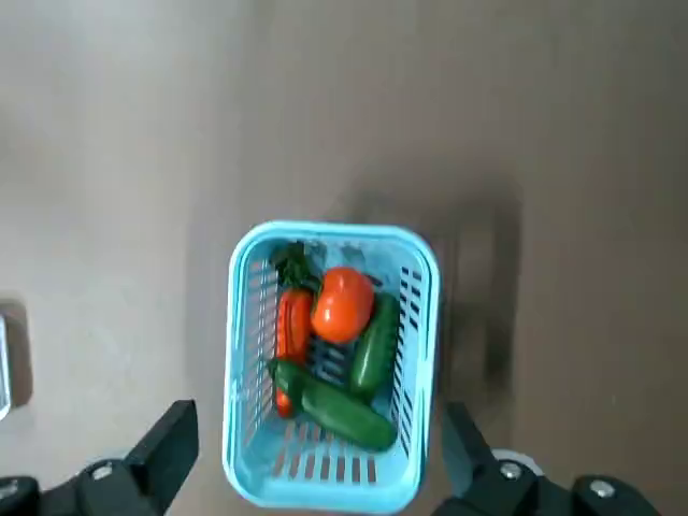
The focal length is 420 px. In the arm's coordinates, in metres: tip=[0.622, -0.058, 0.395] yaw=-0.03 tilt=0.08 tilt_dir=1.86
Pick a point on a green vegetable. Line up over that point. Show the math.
Green vegetable: pixel (346, 412)
Where the gripper would land: (346, 298)
Gap right in the image: about -0.001 m
Gap up in the image: about -0.131 m
Image right, in the arm's axes = (cos(yaw), sin(yaw)) = (cos(-0.03), sin(-0.03)) = (1.000, -0.030)
Image up, in the arm's axes = (-sin(yaw), cos(yaw)) = (0.030, 1.000)
Move = gap right * image right + gap up * image up = -0.001 * (1.000, -0.030) + (-0.131) * (0.030, 1.000) = (-0.005, -0.131) m
New position = tip + move = (0.622, -0.058) + (-0.005, -0.131) = (0.617, -0.189) m
Length of the move = sqrt((-0.005)^2 + (-0.131)^2) = 0.131 m
Lined up before moving (within 0.02 m)? 0.131 >= 0.02, so no
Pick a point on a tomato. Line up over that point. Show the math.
Tomato: pixel (341, 305)
Where the gripper would land: (346, 298)
Gap right in the image: about -0.006 m
Gap up in the image: about -0.008 m
Image right, in the arm's axes = (cos(yaw), sin(yaw)) = (cos(-0.03), sin(-0.03)) = (1.000, -0.030)
Image up, in the arm's axes = (-sin(yaw), cos(yaw)) = (0.030, 1.000)
Move = gap right * image right + gap up * image up = -0.006 * (1.000, -0.030) + (-0.008) * (0.030, 1.000) = (-0.006, -0.008) m
New position = tip + move = (0.622, -0.058) + (-0.006, -0.008) = (0.616, -0.066) m
Length of the move = sqrt((-0.006)^2 + (-0.008)^2) = 0.010 m
Lined up before moving (within 0.02 m)? 0.010 < 0.02, so yes
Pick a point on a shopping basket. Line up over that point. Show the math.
Shopping basket: pixel (251, 430)
Where the gripper would land: (346, 298)
Gap right in the image: about -0.104 m
Gap up in the image: about -0.141 m
Image right, in the arm's axes = (cos(yaw), sin(yaw)) = (cos(-0.03), sin(-0.03)) = (1.000, -0.030)
Image up, in the arm's axes = (-sin(yaw), cos(yaw)) = (0.030, 1.000)
Move = gap right * image right + gap up * image up = -0.104 * (1.000, -0.030) + (-0.141) * (0.030, 1.000) = (-0.108, -0.138) m
New position = tip + move = (0.622, -0.058) + (-0.108, -0.138) = (0.514, -0.196) m
Length of the move = sqrt((-0.108)^2 + (-0.138)^2) = 0.175 m
Lined up before moving (within 0.02 m)? 0.175 >= 0.02, so no
